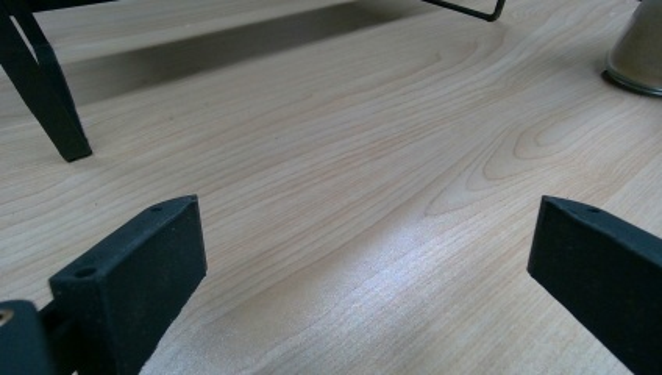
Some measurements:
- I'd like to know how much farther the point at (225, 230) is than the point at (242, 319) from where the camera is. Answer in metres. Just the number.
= 0.03
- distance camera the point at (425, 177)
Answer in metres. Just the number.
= 0.17
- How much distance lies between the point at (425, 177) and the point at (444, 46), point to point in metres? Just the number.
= 0.17
